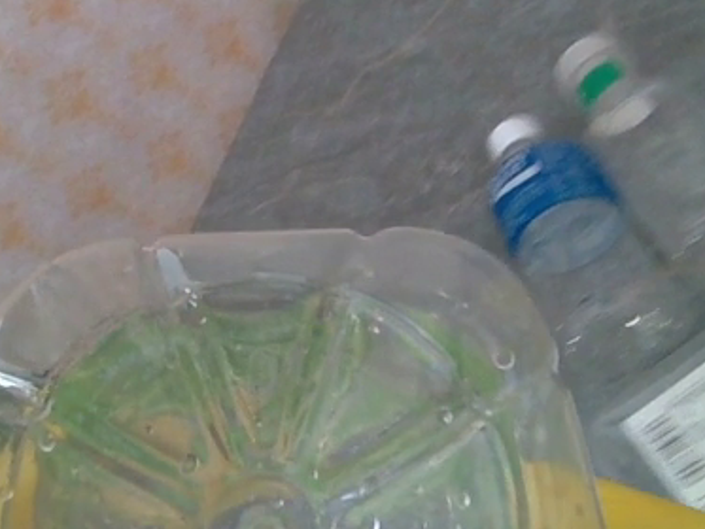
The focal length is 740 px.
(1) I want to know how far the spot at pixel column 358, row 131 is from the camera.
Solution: ~62.4 centimetres
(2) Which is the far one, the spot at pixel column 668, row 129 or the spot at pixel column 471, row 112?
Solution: the spot at pixel column 471, row 112
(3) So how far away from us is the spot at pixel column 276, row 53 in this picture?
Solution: ~76.5 centimetres
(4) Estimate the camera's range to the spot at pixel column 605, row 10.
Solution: ~50.4 centimetres
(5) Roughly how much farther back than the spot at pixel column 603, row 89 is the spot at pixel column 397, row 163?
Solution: ~15.5 centimetres
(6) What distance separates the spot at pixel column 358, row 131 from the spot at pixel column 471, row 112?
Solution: ~11.3 centimetres
